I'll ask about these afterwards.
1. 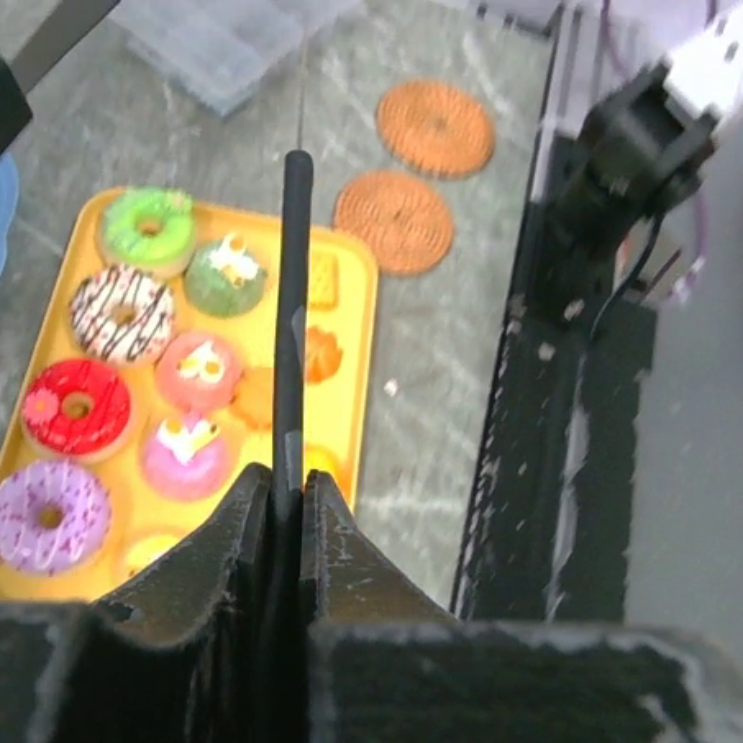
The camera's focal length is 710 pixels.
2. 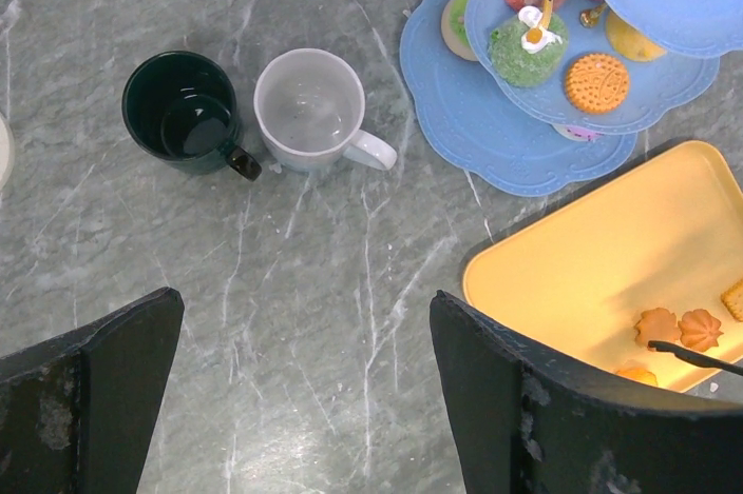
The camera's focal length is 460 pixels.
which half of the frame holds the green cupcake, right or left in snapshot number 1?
left
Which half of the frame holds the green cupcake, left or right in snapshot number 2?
right
